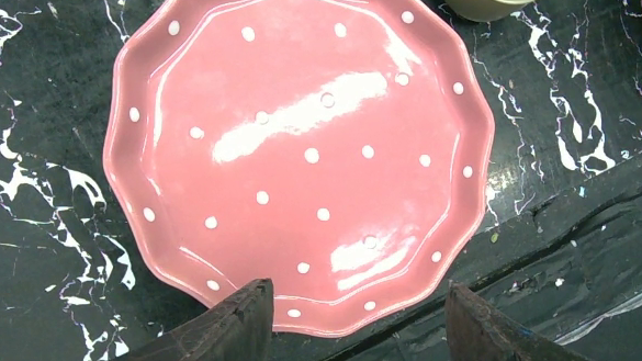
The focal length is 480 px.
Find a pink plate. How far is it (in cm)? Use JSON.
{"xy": [300, 138], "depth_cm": 25.2}
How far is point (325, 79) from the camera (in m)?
0.253
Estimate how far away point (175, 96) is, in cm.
23.5
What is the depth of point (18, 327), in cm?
28.2
